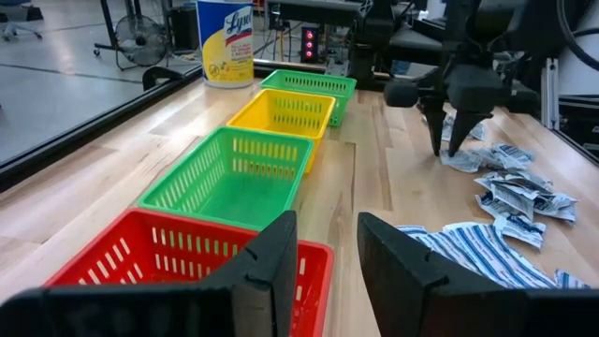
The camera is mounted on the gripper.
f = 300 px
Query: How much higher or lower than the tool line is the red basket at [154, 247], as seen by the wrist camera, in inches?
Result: down: 3.2in
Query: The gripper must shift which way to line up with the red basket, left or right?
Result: left
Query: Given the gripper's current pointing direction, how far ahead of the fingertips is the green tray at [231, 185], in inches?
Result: 9.0in
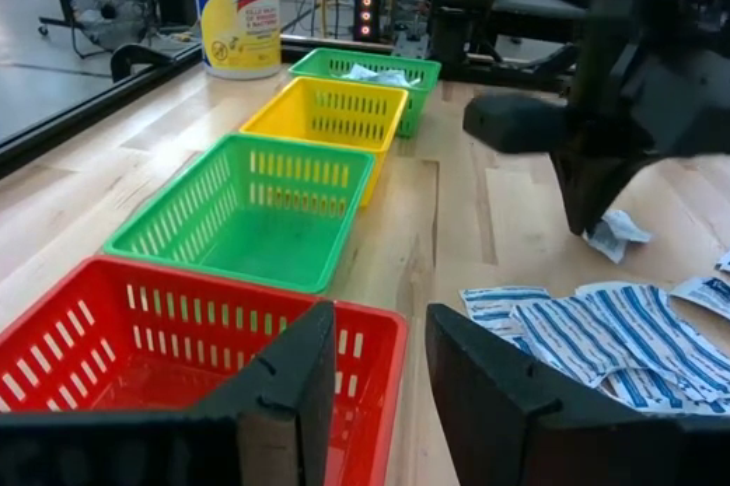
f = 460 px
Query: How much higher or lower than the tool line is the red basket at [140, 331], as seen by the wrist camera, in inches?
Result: down: 3.1in
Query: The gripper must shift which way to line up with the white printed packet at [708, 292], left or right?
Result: right
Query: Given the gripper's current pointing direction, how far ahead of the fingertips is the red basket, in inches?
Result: 4.9in
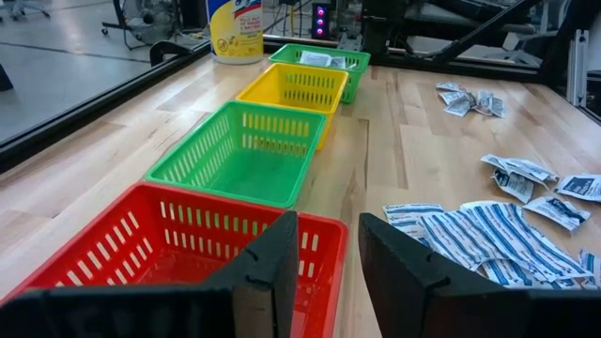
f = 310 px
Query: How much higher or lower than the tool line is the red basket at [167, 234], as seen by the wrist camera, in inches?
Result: down: 3.2in
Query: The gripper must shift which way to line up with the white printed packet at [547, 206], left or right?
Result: right
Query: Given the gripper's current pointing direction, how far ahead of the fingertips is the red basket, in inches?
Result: 5.0in
